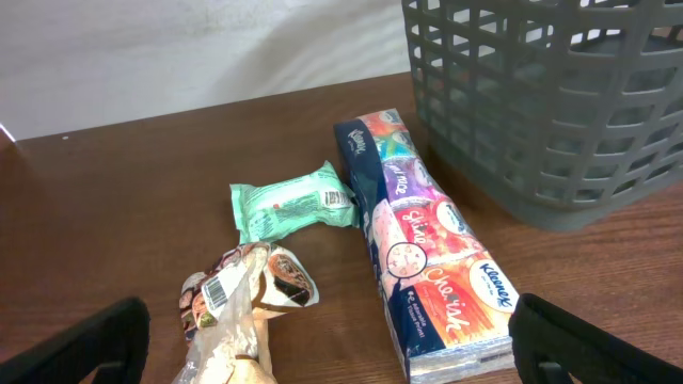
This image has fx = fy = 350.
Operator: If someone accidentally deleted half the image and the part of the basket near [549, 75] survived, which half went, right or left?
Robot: left
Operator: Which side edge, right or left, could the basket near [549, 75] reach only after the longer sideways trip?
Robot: left
